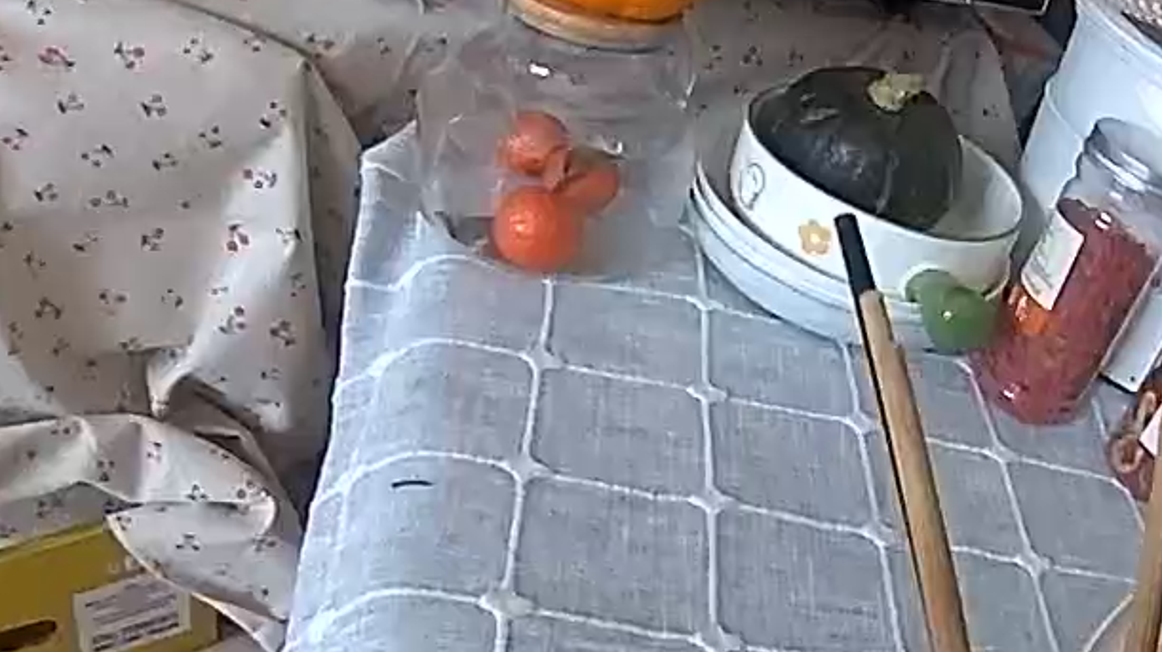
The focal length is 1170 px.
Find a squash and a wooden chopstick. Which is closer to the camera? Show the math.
Squash: pixel (868, 139), depth ≈ 51.7 cm
Wooden chopstick: pixel (900, 415), depth ≈ 19.5 cm
Comparison: 19.5 < 51.7
Closer to the camera: wooden chopstick
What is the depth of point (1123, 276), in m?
0.48
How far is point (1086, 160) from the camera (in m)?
0.47
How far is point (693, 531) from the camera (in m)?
0.43
